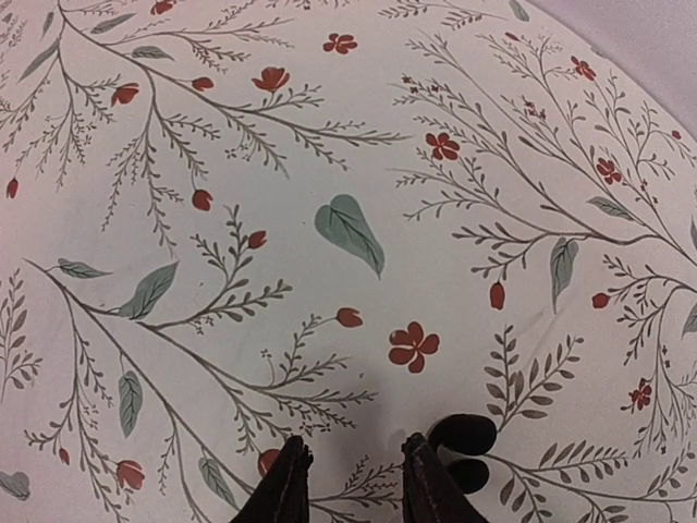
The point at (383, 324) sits 12 cm from the camera.
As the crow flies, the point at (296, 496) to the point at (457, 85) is 17 cm.
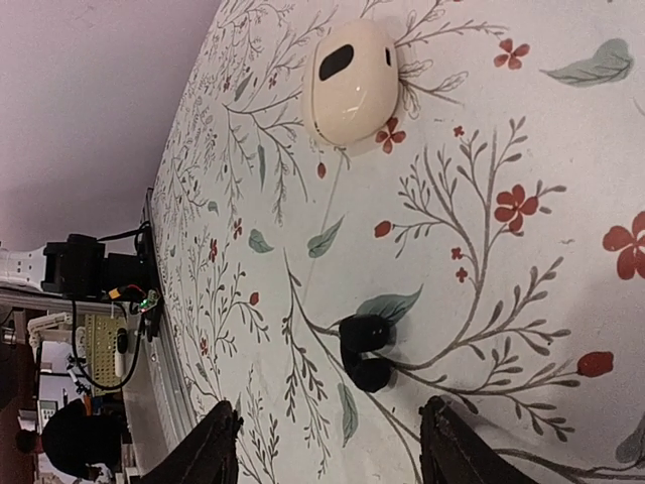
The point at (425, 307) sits 10 cm from the camera.
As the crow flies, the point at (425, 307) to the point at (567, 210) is 5 cm.
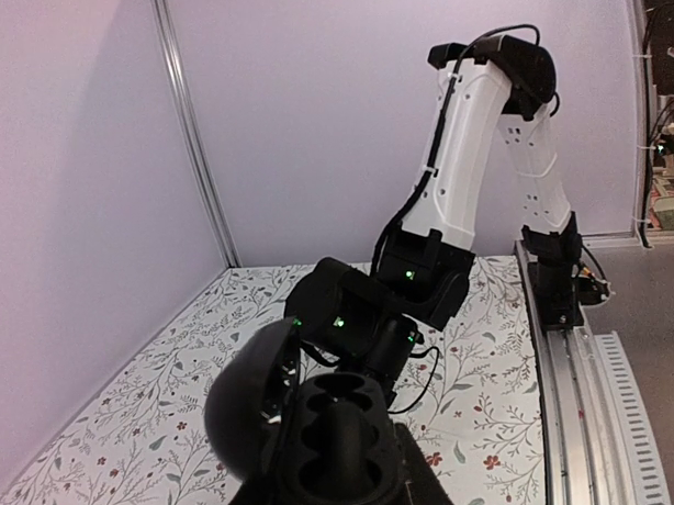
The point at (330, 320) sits 26 cm from the camera.
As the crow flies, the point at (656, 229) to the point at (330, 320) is 82 cm.
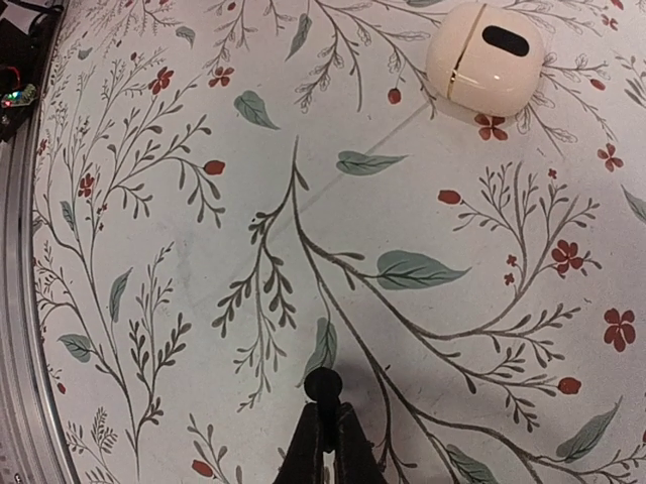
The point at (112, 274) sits 15 cm from the camera.
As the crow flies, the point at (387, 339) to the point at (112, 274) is 13 cm.
